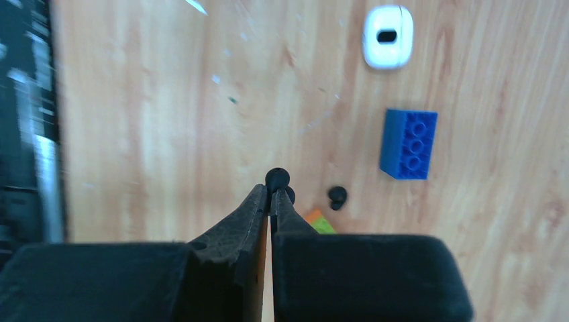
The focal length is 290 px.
Input: lateral offset of the white charging case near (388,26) from the end effector's fingertips. Answer in mm.
Output: right by 100 mm
Input: lateral offset of the blue brick from the end effector's fingertips. Answer in mm.
Output: right by 122 mm
Input: Moving forward 80 mm along where it's aimed, does the hand stay short of the white charging case?
Output: yes
Input: What depth does the camera see the blue brick at? Answer in mm.
Output: roughly 262 mm
